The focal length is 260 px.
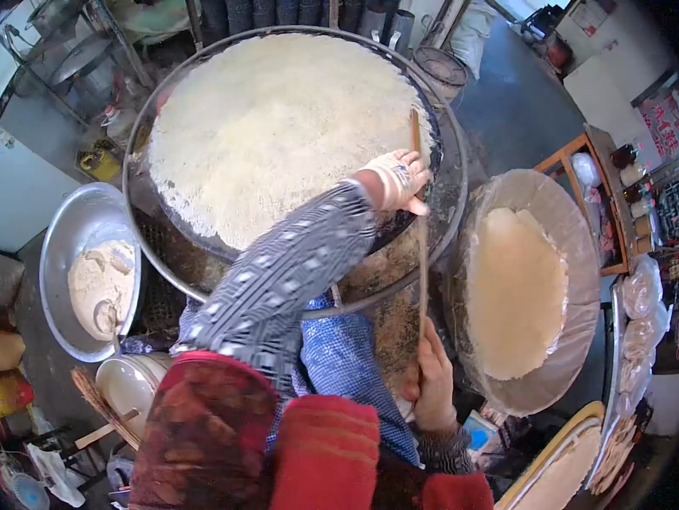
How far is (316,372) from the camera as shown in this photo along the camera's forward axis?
45.8 cm

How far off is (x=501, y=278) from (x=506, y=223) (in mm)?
182

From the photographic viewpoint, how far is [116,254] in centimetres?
62.4

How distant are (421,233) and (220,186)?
31.63 inches

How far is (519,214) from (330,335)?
0.77 metres

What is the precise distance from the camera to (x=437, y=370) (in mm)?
328

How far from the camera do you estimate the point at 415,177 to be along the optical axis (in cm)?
40.3

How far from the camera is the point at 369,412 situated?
0.27m

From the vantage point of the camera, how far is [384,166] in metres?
0.37

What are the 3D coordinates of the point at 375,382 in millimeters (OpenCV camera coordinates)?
(69, 236, 440)

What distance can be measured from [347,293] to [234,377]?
81.2cm

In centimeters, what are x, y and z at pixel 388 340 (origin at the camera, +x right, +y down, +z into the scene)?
(18.6, 32.1, 93.8)

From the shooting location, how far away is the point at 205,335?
0.17 meters

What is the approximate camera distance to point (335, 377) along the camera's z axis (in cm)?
43.8

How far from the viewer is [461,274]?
22.16 inches

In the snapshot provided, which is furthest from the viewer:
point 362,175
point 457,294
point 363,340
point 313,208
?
point 457,294

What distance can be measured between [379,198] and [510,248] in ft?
2.15

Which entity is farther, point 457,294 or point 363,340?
point 457,294

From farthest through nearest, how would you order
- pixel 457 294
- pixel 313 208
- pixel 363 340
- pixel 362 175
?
pixel 457 294, pixel 363 340, pixel 362 175, pixel 313 208

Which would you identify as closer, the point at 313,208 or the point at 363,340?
the point at 313,208

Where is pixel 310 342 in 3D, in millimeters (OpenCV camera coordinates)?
(-55, 169, 484)

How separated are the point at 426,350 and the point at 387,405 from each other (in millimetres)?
158
